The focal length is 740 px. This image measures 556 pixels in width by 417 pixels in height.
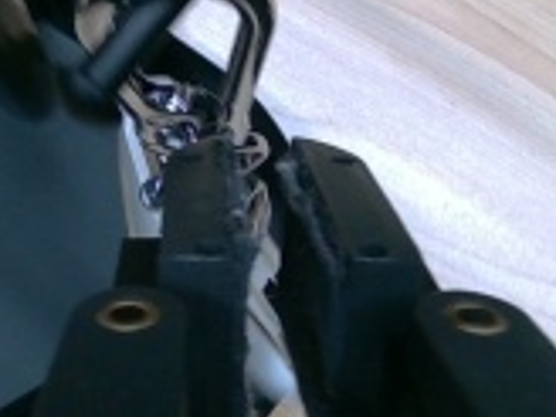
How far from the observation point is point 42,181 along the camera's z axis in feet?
0.84

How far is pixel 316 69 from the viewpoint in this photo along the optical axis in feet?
0.92

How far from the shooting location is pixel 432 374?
2.82 inches

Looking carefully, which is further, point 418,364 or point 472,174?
point 472,174

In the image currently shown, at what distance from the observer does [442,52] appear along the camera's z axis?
0.937ft

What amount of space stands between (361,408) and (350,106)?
0.671ft

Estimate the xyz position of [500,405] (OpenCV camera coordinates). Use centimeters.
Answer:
(1.8, 1.6, 6.4)

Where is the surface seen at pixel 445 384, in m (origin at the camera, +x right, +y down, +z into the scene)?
(0.015, 0.016, 0.069)

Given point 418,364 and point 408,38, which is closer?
point 418,364

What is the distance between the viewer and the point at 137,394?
62 millimetres

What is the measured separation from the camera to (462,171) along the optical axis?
0.28 m

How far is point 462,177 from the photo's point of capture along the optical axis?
0.28m

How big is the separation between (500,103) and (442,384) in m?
0.23

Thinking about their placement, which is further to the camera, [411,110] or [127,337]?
[411,110]

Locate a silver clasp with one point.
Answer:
(194,25)

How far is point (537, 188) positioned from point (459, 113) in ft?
0.13

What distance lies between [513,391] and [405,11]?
0.791 feet

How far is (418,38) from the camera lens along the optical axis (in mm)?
286
